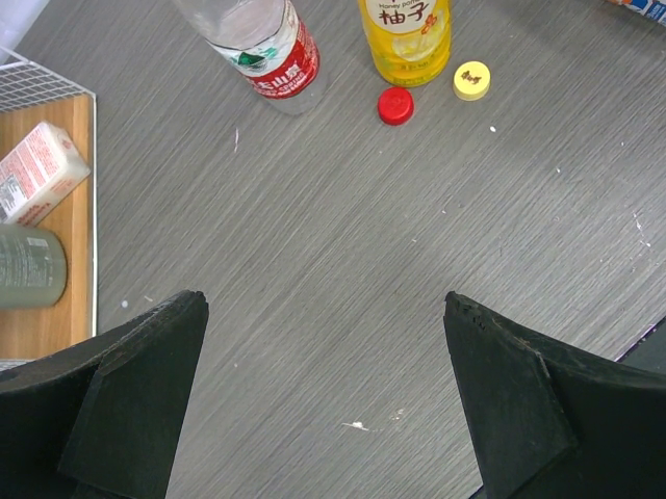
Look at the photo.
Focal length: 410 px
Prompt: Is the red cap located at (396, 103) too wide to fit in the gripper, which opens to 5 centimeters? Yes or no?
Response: No

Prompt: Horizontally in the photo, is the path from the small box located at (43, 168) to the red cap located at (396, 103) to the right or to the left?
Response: Right

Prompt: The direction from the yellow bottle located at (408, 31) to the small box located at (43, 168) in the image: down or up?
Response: Down

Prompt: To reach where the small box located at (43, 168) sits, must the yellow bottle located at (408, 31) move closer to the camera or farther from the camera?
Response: Farther

